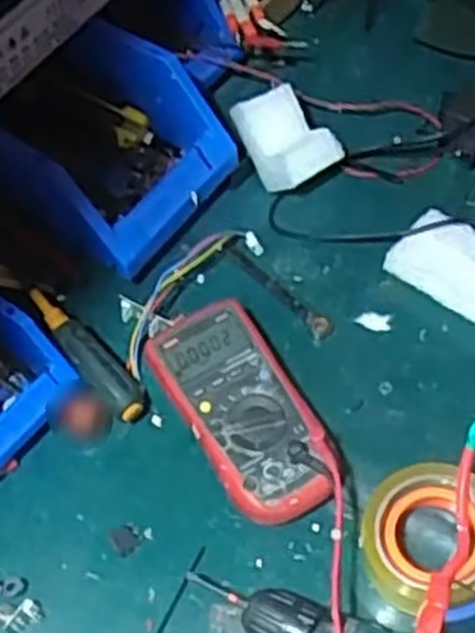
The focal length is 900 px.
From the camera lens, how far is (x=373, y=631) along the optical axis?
572 mm

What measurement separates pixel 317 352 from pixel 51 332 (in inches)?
8.22

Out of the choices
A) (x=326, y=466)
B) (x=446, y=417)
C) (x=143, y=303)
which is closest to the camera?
(x=326, y=466)

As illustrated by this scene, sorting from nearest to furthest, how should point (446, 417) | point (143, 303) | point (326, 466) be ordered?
point (326, 466) < point (446, 417) < point (143, 303)

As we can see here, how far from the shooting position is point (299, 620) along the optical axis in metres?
0.578

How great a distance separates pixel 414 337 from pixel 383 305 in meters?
0.039

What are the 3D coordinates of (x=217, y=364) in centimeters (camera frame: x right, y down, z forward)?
(-1.5, 3.7, 68.4)

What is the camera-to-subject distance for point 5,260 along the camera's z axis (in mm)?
747

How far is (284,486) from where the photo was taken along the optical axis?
63.3 centimetres

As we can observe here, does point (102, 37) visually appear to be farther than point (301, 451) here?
Yes

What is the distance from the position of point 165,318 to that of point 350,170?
0.221 meters

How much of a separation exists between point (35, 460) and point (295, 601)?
0.230m

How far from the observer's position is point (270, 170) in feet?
2.560

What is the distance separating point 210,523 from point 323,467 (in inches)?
3.95

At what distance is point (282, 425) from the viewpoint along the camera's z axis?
0.656 m

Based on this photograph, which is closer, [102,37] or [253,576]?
[253,576]

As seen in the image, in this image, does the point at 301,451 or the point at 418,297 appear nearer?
the point at 301,451

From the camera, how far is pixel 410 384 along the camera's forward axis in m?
0.711

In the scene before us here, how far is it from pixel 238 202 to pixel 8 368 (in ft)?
0.814

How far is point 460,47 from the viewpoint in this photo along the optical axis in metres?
0.889

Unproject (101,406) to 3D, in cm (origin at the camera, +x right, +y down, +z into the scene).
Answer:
(-10.4, 6.9, 69.0)

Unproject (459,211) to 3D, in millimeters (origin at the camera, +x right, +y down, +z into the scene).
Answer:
(189, -89, 776)

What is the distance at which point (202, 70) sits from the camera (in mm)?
843
